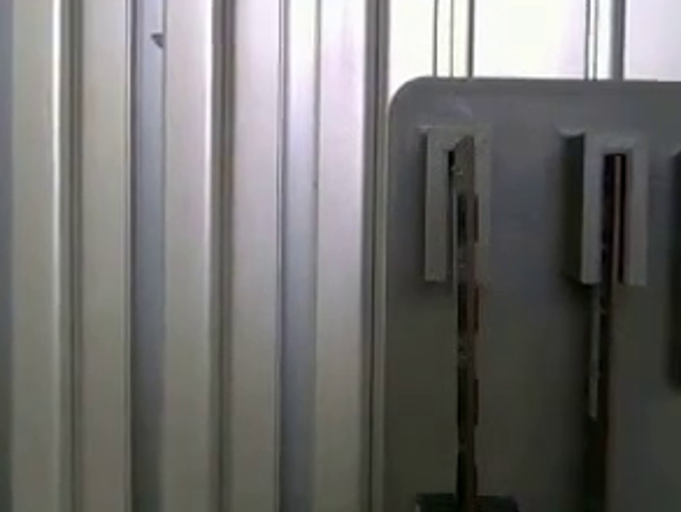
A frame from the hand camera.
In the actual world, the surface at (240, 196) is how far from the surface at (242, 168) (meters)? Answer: ~0.007 m
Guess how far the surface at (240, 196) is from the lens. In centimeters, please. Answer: ~24.0 cm
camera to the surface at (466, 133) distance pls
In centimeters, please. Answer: ~22.1 cm
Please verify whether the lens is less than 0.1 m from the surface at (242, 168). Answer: nope
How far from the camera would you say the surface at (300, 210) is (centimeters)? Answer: ~24.0 cm
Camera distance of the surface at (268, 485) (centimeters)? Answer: ~24.4 cm
